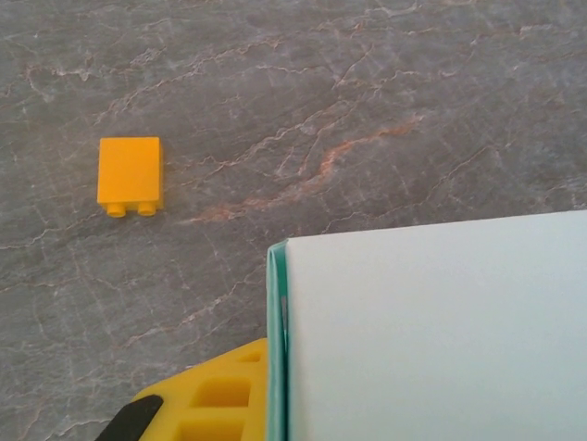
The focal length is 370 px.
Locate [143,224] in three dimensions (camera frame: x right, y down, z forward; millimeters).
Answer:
(-85, 2, 205)

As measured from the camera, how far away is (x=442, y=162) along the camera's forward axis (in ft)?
0.826

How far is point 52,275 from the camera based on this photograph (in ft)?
0.621

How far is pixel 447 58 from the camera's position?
0.921 feet

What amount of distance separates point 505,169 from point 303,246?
0.245 m

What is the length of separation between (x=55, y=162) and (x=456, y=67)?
0.286 meters

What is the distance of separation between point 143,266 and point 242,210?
6.4cm

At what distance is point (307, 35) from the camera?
26.4 centimetres

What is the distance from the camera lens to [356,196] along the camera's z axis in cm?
23.3

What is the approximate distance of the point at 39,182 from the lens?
0.662 ft

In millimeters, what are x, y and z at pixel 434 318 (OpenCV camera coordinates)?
(23, 16, 60)

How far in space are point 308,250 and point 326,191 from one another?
0.541 ft

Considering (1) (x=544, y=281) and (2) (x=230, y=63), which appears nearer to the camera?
(1) (x=544, y=281)

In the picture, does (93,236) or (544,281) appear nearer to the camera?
(544,281)

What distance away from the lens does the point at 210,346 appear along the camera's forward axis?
0.193 m

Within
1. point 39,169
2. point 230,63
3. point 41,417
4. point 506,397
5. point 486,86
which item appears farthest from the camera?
point 486,86

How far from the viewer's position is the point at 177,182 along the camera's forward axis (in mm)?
215

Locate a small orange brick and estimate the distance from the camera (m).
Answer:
(131,173), 0.196 m
